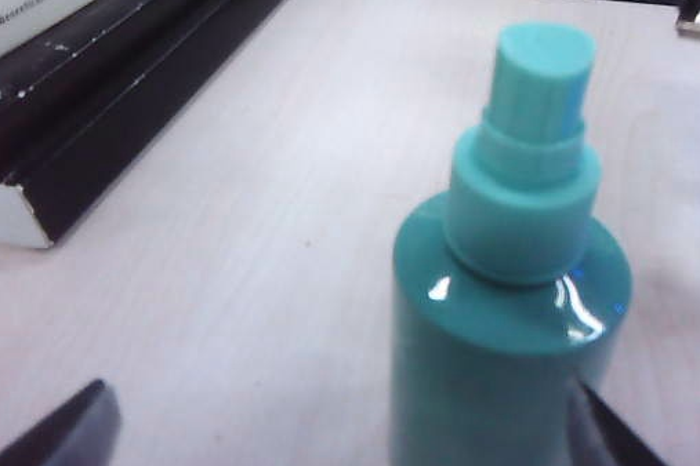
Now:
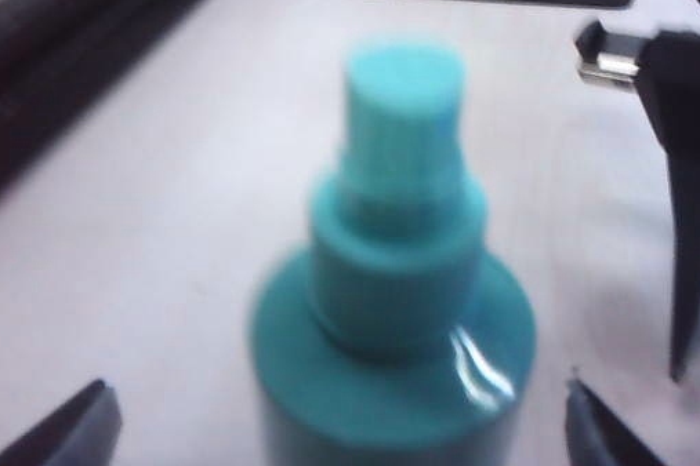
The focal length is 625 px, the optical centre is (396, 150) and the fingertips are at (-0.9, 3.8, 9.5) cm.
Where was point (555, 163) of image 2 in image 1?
[627, 149]
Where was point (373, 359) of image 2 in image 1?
[502, 286]
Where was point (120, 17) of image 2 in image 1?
[224, 1]
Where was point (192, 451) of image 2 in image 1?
[313, 379]
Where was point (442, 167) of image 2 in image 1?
[570, 124]
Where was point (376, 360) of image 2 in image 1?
[504, 288]
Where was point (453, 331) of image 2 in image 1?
[560, 276]
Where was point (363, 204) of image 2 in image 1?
[504, 152]
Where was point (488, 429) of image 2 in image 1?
[588, 353]
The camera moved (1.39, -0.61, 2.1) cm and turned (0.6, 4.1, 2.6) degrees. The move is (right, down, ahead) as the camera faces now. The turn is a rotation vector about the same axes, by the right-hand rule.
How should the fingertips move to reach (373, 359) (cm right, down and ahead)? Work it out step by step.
Match in image 1: (502, 286)
Lens distortion: small
Without the rotation = (502, 286) rotated by (-0.6, -4.1, -2.6) degrees = (463, 288)
Parallax in x = 463 - 373 = 90 px
Pixels from centre = 463 - 396 = 67 px
Depth = (focal length * move right - pixels from centre * move ahead) / parallax = (625 * 1.39 - 67 * 2.1) / 90 = (868.75 - 140.7) / 90 = 728.05 / 90 = 8.1 cm
Right of the camera = (x - centre x) * depth / focal length = (373 - 396) * 8.1 / 625 = -0.3 cm
Down from the camera = (y - centre y) * depth / focal length = (359 - 150) * 8.1 / 625 = 2.7 cm
From the fingertips = (right, down, depth) - fingertips = (-0.3, 2.7, 8.1) - (-0.9, 3.8, 9.5) = (0.6, -1.1, -1.4) cm
Would closing now pinch that exact spot? maybe
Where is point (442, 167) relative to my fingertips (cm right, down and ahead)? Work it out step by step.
Match in image 1: (570, 124)
Lens distortion: small
Without the rotation = (570, 124) rotated by (-0.6, -4.1, -2.6) degrees = (521, 124)
Parallax in x = 521 - 442 = 79 px
Pixels from centre = 521 - 396 = 125 px
Depth = (focal length * move right - pixels from centre * move ahead) / parallax = (625 * 1.39 - 125 * 2.1) / 79 = (868.75 - 262.5) / 79 = 606.25 / 79 = 7.7 cm
Right of the camera = (x - centre x) * depth / focal length = (442 - 396) * 7.7 / 625 = 0.6 cm
Down from the camera = (y - centre y) * depth / focal length = (167 - 150) * 7.7 / 625 = 0.2 cm
From the fingertips = (right, down, depth) - fingertips = (0.6, 0.2, 7.7) - (-0.9, 3.8, 9.5) = (1.5, -3.6, -1.8) cm
Would closing now pinch that exact spot? no
